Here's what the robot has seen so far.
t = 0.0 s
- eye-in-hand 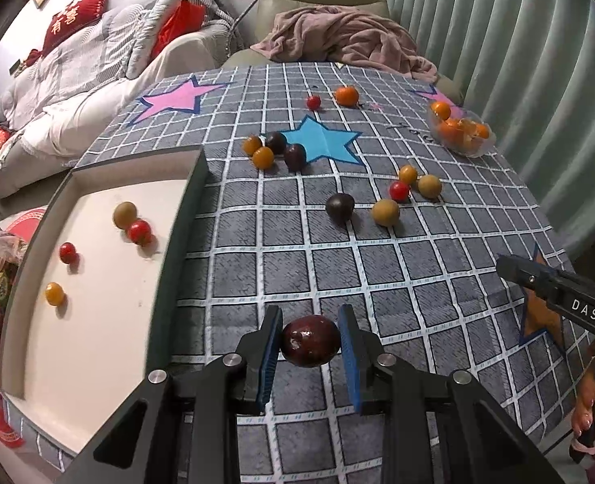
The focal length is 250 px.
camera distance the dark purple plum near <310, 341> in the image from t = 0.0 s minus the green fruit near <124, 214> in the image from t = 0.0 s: -89 mm
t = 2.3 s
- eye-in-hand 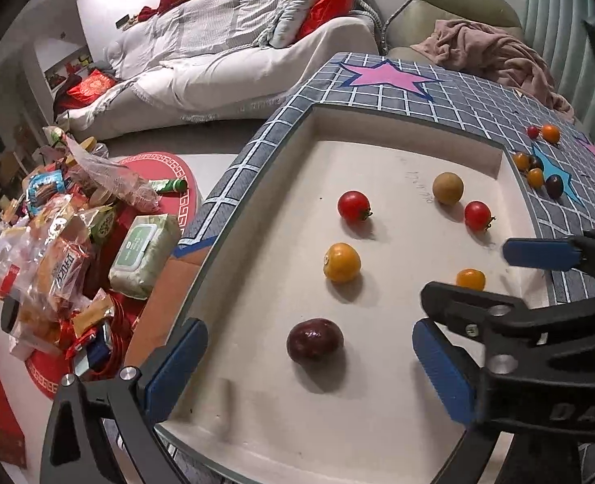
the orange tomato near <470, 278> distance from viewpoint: 121 mm
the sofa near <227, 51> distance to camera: 1031 mm
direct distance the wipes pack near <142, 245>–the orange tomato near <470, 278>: 440 mm
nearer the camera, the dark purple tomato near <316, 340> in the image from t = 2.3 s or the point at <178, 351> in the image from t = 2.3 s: the point at <178, 351> in the image from t = 2.3 s
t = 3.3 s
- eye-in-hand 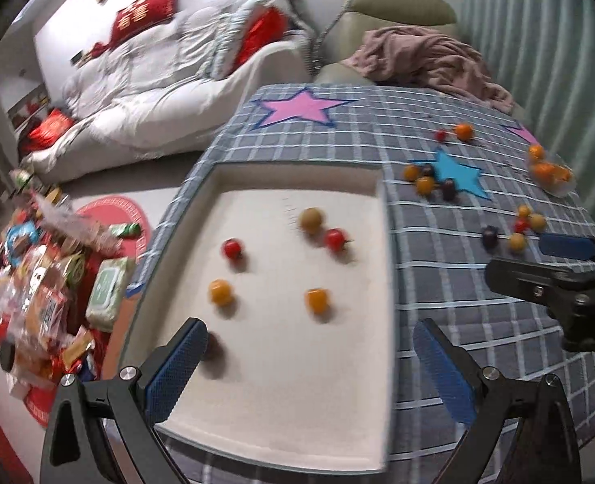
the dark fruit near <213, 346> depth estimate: 189 mm
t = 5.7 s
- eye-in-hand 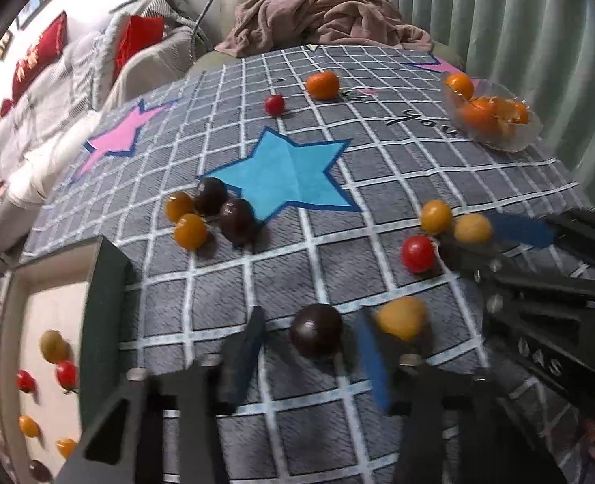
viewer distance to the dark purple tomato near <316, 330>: 105 mm
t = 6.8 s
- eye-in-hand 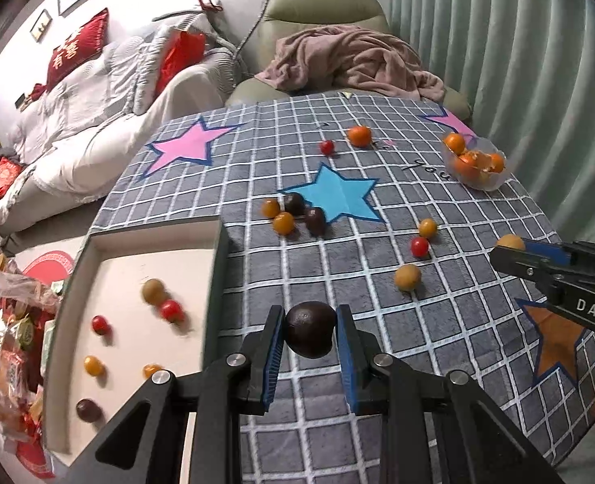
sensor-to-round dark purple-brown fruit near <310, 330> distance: 105 mm
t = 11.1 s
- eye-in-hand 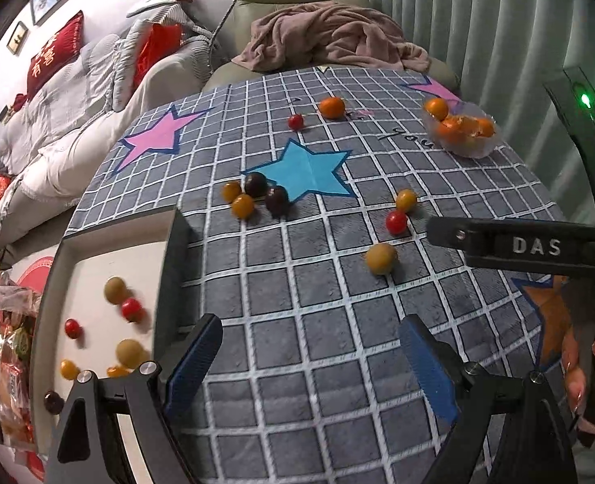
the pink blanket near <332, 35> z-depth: 680 mm
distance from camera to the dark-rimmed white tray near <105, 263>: 231 mm
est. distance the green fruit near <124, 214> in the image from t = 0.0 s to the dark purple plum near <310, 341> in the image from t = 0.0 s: 200 mm
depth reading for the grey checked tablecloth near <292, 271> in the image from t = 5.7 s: 143 mm
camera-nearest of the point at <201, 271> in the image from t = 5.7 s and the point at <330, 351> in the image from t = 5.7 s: the point at <330, 351> in the image from t = 5.7 s
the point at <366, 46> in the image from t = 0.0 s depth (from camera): 720 mm
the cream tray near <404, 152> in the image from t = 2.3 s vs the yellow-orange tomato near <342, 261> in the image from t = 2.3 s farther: the cream tray
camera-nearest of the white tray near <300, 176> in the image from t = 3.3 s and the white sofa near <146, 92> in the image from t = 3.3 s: the white tray
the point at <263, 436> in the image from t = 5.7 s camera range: 95 mm
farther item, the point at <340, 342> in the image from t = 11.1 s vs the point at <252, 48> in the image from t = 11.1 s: the point at <252, 48> in the image from t = 11.1 s
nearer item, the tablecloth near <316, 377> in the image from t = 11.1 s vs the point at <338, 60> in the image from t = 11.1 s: the tablecloth near <316, 377> in the image from t = 11.1 s
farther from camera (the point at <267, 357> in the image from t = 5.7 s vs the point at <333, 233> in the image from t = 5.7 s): the point at <333, 233> in the image from t = 5.7 s
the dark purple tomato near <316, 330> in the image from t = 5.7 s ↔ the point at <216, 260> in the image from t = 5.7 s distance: 82 mm
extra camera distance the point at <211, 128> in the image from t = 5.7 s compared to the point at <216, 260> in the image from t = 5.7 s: 95 mm
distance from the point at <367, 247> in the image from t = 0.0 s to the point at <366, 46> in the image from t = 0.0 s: 935 mm
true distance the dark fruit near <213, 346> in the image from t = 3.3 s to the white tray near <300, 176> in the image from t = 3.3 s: 210 mm
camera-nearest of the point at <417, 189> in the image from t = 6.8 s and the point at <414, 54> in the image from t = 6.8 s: the point at <417, 189> in the image from t = 6.8 s
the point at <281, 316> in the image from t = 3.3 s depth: 202 mm
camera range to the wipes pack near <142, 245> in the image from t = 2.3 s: 366 mm
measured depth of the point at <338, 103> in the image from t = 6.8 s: 512 mm
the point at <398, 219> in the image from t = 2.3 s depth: 171 mm
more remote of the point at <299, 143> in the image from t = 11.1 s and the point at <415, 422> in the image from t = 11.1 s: the point at <299, 143> in the image from t = 11.1 s
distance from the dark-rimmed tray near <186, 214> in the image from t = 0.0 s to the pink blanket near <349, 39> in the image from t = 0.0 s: 963 mm
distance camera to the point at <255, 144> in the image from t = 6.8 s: 406 mm
